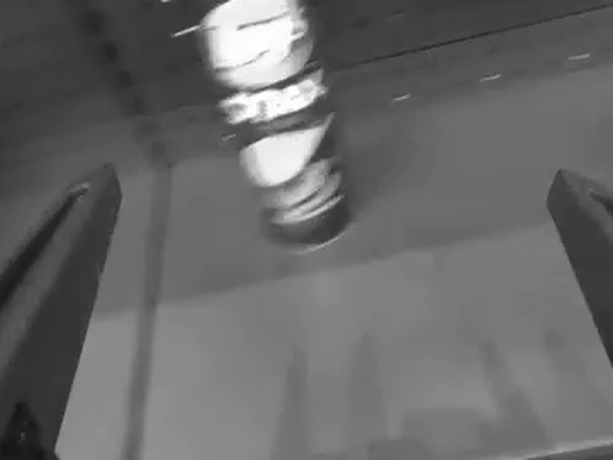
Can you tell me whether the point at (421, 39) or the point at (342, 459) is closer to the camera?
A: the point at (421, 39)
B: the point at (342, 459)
B: the point at (342, 459)

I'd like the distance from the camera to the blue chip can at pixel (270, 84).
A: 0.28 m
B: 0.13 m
A: 0.28 m

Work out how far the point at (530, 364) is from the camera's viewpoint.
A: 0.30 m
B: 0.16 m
A: 0.30 m

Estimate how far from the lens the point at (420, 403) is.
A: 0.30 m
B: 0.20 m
A: 0.30 m

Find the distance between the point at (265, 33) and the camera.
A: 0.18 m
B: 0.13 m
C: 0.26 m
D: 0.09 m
C: 0.26 m

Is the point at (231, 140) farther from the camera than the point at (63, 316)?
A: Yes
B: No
A: Yes

